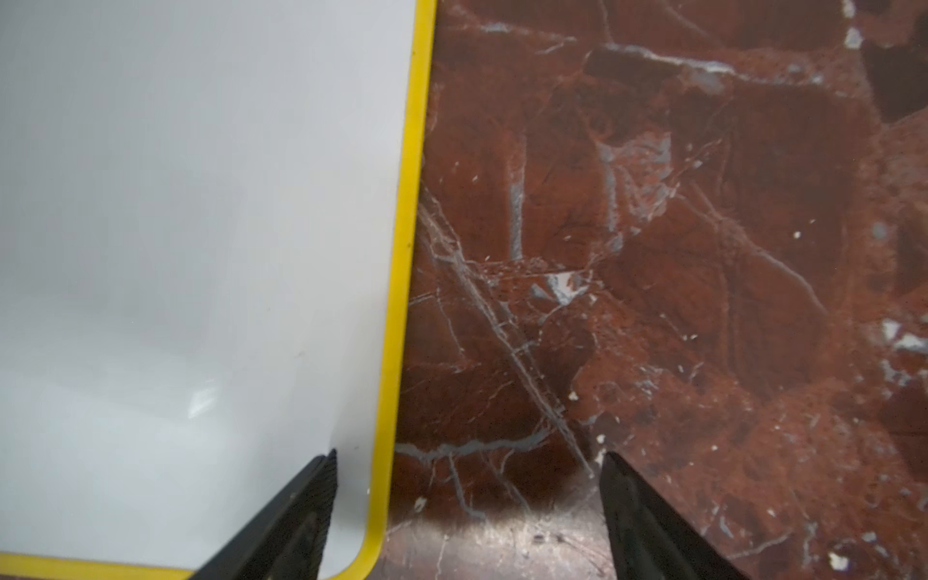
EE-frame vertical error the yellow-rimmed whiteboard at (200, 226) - up 59 mm
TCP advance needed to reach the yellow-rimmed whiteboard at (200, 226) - 34 mm
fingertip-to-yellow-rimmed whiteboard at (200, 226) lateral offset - left 79 mm
